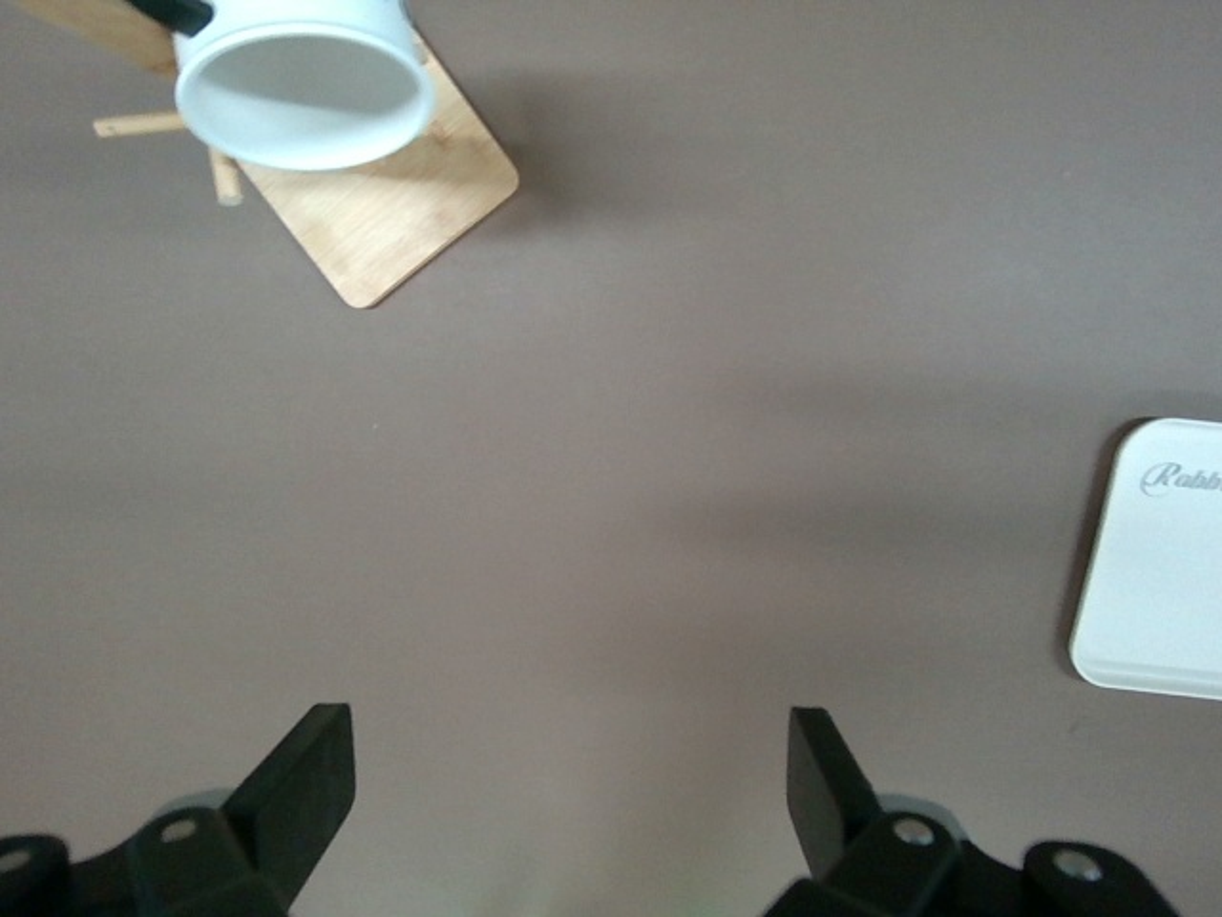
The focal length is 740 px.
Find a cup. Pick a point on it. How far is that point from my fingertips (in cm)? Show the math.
Where the fingertips would meet: at (570, 746), depth ≈ 16.4 cm
Cup: at (291, 85), depth ≈ 30.7 cm
Ahead = object depth − fingertip depth = 30.7 − 16.4 = 14.3 cm
Right of the fingertips ≈ -12.6 cm
Down from the fingertips ≈ -22.2 cm
Distance = √(ahead² + right² + down²) = √(14.3² + (-12.6)² + (-22.2)²) = 29.3 cm
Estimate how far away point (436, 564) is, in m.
0.606
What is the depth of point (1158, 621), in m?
0.592
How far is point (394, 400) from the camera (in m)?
0.579
